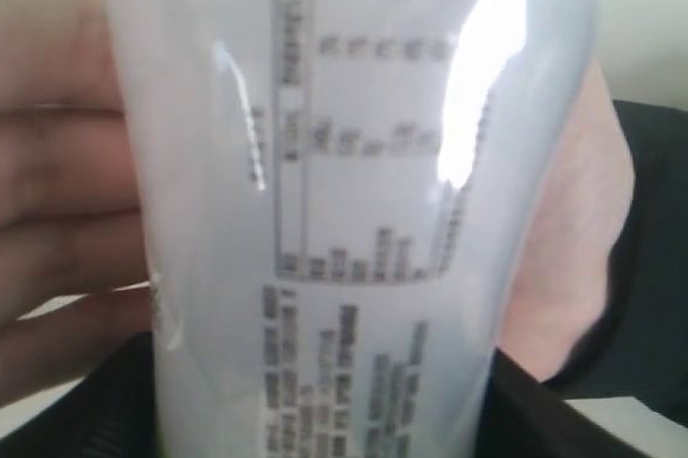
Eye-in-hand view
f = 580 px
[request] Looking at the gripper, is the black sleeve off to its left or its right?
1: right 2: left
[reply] 1
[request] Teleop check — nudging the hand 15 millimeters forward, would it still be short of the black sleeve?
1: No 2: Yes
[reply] 2
